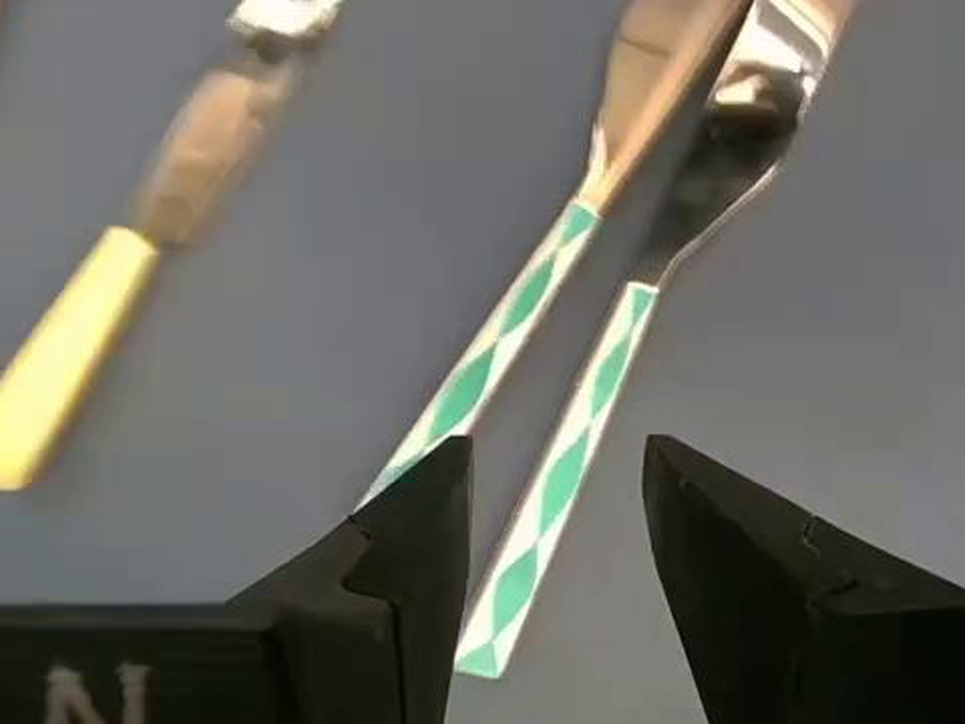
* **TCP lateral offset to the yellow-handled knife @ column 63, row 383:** left 0.138 m
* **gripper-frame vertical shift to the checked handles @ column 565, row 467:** down 0.025 m
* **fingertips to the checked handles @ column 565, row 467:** 0.051 m
